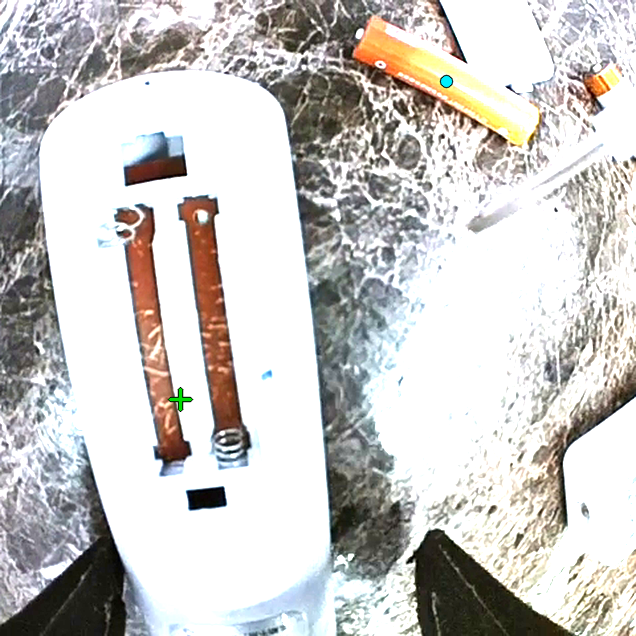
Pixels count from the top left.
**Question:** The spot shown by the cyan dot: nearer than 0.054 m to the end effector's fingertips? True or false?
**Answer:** false

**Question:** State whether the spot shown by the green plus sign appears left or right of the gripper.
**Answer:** left

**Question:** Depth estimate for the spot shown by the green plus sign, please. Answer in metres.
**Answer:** 0.075 m

